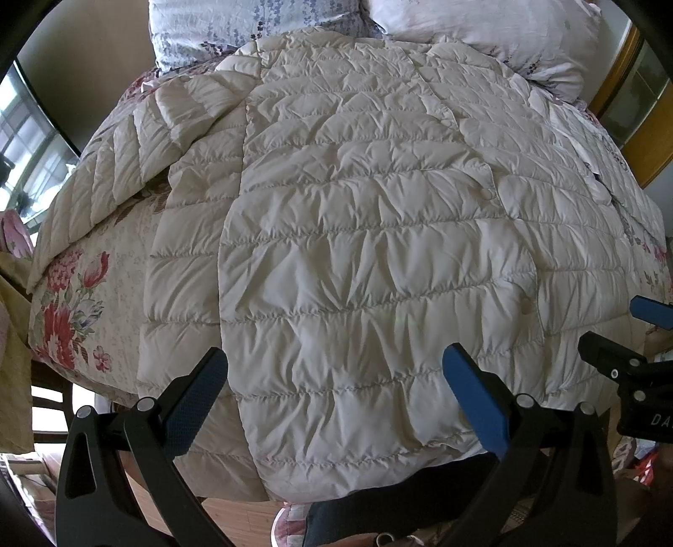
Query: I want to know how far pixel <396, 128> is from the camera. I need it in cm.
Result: 19.1
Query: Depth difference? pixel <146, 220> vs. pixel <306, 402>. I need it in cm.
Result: 6.8
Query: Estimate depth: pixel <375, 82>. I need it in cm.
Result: 22.4
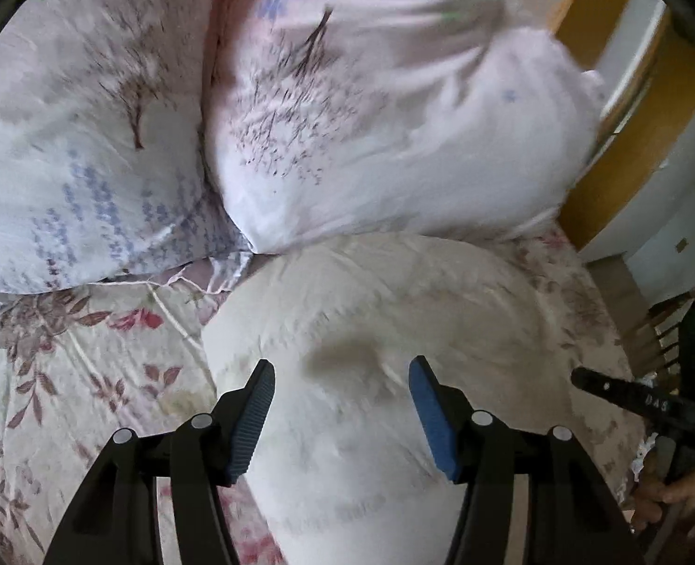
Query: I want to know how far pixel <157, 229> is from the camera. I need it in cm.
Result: 19.0
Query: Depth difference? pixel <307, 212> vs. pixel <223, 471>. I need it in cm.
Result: 16.7
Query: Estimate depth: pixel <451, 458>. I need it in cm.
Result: 6.5
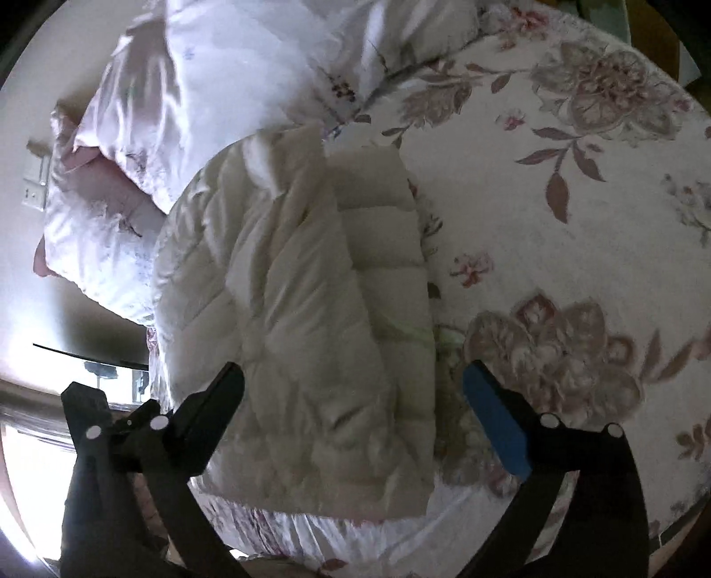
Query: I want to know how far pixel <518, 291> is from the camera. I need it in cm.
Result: 14.9
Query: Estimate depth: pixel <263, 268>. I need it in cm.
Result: 14.9
